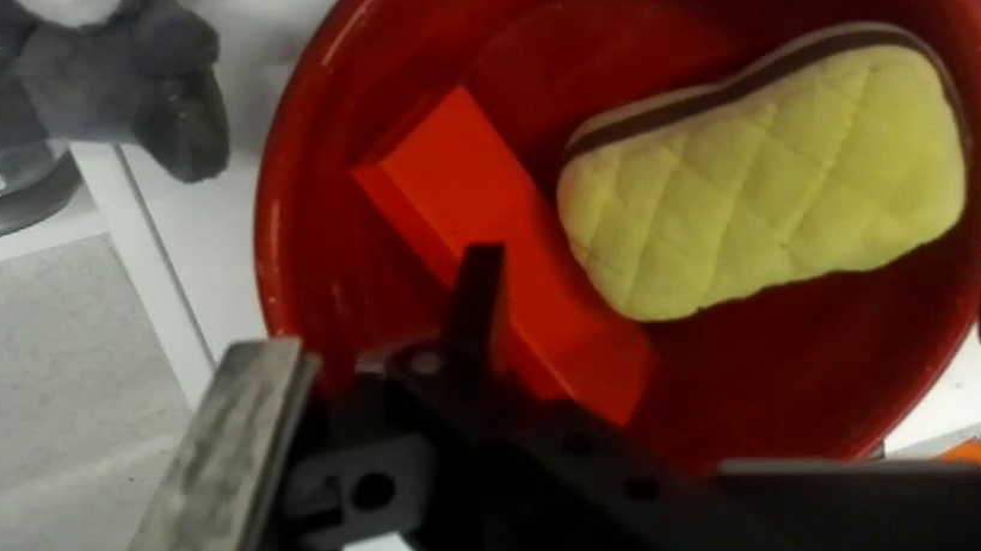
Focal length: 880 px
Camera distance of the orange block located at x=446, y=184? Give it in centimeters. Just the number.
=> 18.8
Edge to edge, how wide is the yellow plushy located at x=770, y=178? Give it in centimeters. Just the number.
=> 4.5
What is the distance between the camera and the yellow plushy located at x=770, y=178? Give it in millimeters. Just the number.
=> 174
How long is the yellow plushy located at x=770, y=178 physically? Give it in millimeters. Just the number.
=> 84
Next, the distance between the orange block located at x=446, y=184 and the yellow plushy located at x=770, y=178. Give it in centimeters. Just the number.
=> 6.8
